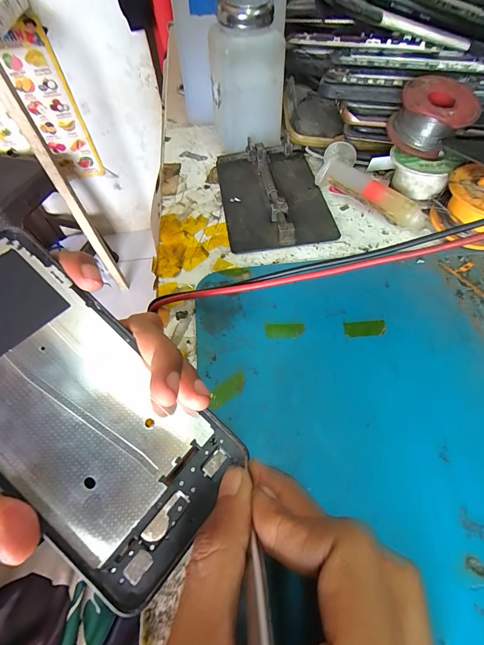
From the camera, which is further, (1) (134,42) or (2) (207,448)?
(1) (134,42)

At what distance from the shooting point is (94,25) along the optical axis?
96.2cm

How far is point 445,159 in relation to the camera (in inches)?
8.78

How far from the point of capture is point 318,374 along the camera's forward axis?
173mm

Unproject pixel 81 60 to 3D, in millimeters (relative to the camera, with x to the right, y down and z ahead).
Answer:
(-532, -872, 1026)

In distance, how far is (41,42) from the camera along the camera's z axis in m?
0.971

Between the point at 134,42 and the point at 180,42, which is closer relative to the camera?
the point at 180,42

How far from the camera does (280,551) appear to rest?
95mm

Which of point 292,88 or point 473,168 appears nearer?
point 473,168

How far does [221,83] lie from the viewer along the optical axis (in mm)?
242

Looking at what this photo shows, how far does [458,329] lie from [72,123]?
1463mm

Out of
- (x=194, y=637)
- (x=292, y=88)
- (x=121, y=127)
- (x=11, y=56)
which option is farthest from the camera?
(x=121, y=127)

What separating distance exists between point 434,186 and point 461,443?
0.178m

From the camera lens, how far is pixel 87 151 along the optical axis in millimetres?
1269

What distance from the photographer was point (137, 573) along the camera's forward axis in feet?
0.399

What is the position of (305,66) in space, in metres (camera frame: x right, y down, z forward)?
(0.069, -0.276, 0.336)

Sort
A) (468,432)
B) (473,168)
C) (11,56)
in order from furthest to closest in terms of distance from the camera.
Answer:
(11,56) > (473,168) > (468,432)

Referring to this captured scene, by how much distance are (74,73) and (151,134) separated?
31.8 cm

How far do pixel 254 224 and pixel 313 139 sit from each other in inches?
4.18

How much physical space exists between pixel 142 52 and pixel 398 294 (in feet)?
4.258

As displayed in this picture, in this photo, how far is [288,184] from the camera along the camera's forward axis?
25.8cm

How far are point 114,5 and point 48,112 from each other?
0.424 meters

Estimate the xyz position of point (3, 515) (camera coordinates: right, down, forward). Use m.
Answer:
(-0.082, 0.066, 0.110)
